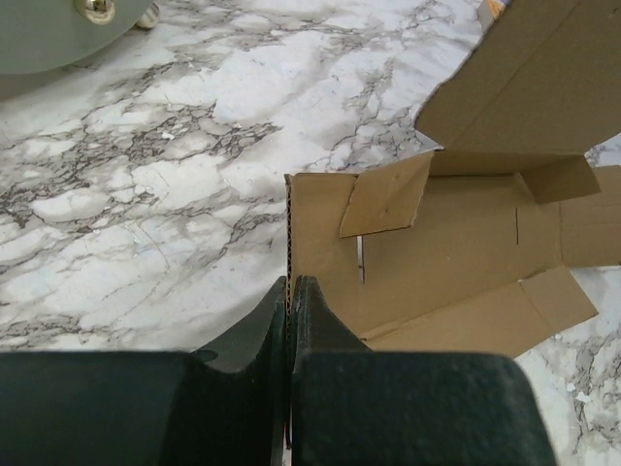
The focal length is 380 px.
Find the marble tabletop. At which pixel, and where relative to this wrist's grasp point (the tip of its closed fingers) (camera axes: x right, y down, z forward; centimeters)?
(146, 194), offset (-10.3, -4.7, 10.0)

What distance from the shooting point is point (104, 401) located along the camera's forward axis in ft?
0.101

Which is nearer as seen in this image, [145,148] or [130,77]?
[145,148]

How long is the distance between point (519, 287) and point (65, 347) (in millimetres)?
302

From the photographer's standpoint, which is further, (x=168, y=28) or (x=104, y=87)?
(x=168, y=28)

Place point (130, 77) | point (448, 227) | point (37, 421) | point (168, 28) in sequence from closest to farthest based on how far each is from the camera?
point (37, 421) → point (448, 227) → point (130, 77) → point (168, 28)

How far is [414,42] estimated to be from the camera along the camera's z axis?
0.470 meters

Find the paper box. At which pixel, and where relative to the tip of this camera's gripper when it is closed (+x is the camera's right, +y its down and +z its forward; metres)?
(456, 243), offset (0.104, -0.015, 0.109)

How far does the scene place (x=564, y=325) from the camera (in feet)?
0.945

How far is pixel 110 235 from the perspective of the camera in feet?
0.746

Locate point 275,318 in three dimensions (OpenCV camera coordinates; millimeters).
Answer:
(-10, 21, 98)

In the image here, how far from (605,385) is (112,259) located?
360 mm

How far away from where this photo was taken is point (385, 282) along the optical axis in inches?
8.91

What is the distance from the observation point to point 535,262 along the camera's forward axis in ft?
0.993

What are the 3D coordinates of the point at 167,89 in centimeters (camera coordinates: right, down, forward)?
(-11.7, -11.8, 30.2)

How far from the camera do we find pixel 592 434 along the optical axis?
0.260 meters

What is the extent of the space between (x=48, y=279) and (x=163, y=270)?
0.194 feet

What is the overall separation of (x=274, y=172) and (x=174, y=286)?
117 mm

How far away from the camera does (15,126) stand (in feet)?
0.803
